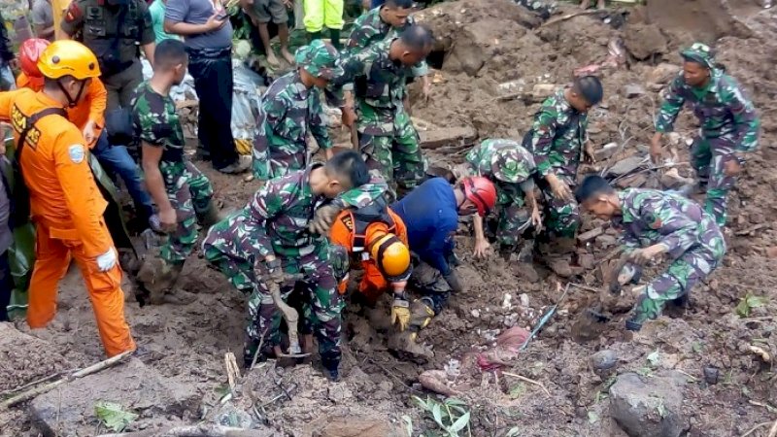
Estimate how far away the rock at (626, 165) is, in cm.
733.2
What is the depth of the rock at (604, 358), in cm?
460.9
